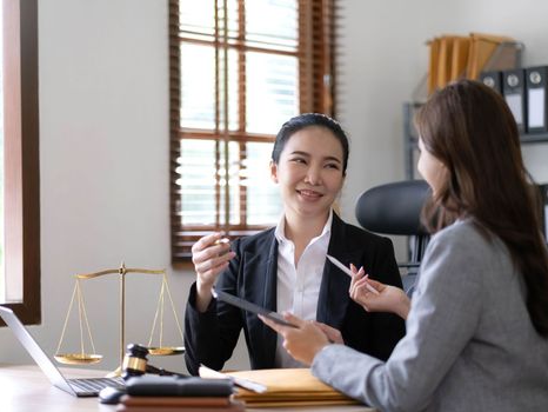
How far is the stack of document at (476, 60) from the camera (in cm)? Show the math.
Edges: (426, 77), (521, 46)
True size across the view ~ 42.1 cm
Apparent size = sqrt((521 - 426)**2 + (77 - 46)**2) = 100 px
Focal length ~ 1030 px
Distance = focal length * true size / apparent size = 1030 * 42.1 / 100 = 433.6 cm
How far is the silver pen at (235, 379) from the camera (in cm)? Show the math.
Edges: (198, 370), (265, 391)
True size across the view ~ 14.2 cm
Apparent size = sqrt((265 - 198)**2 + (391 - 370)**2) = 70 px
Distance = focal length * true size / apparent size = 1030 * 14.2 / 70 = 208.9 cm
